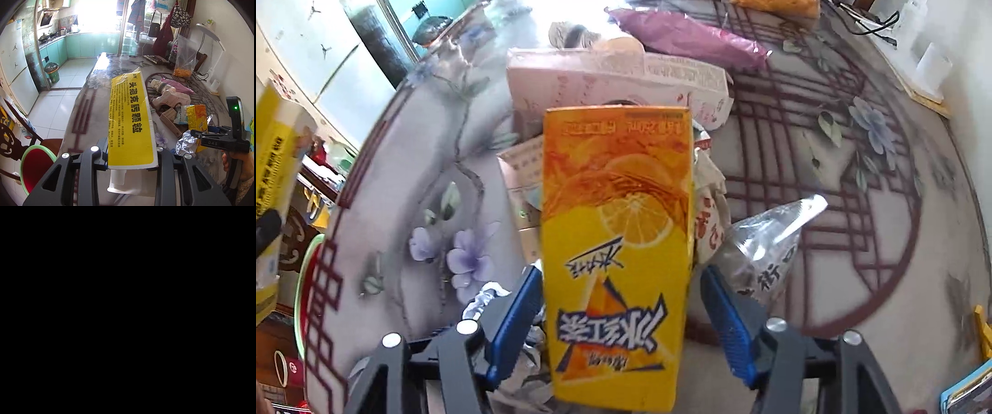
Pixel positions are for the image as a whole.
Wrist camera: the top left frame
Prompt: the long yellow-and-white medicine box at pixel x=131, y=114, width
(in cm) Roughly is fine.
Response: 4 cm

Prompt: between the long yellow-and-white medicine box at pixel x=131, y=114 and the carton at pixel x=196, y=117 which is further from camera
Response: the carton

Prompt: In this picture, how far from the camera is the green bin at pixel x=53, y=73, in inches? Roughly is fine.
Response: 52 in

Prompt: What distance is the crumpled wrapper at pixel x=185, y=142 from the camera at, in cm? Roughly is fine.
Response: 19 cm

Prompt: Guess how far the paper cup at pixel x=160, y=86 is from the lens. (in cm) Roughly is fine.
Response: 34 cm

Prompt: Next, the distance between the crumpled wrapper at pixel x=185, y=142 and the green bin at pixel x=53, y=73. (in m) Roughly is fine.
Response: 1.98 m

